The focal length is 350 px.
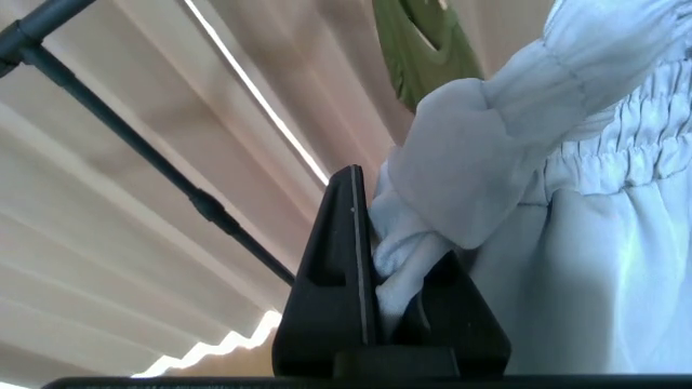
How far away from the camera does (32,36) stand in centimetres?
35.0
